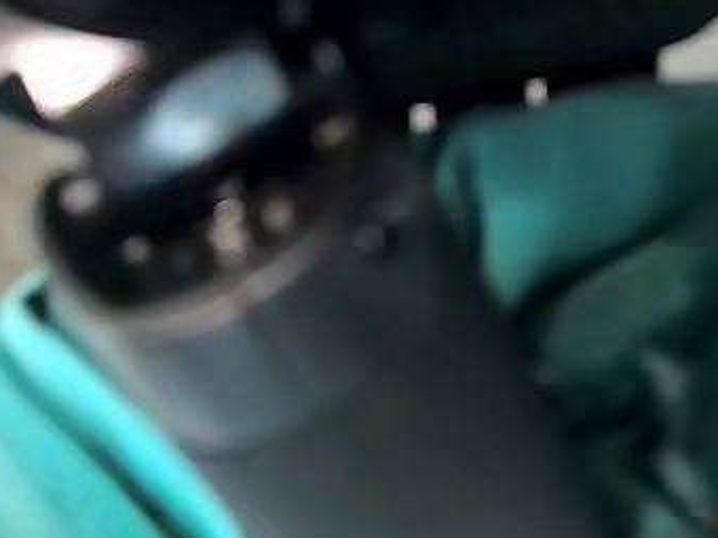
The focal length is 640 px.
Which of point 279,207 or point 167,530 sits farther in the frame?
point 167,530

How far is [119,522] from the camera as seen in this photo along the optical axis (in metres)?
0.093

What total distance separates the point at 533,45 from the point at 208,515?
7.6 centimetres

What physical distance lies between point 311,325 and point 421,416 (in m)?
0.016

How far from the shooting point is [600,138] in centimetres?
8.9

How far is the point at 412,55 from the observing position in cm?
7.9

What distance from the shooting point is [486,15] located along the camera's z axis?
7.3 centimetres

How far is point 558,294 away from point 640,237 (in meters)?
0.013

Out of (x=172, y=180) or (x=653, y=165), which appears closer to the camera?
(x=172, y=180)

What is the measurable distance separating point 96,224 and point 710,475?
0.077 meters

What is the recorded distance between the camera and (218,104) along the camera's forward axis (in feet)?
0.191

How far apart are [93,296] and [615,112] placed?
0.236 feet

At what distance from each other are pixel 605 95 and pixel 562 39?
0.052ft

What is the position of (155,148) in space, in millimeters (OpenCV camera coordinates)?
(-19, -11, 58)

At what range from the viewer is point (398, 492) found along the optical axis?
68mm

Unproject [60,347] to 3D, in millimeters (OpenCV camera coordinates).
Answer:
(-44, 11, 91)

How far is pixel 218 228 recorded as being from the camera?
2.40 inches

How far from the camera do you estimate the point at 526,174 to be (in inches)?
3.45

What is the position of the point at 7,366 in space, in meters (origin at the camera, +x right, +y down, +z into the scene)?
(-0.054, 0.015, 0.095)

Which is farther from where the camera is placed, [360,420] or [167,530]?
[167,530]

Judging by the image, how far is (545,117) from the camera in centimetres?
9.2
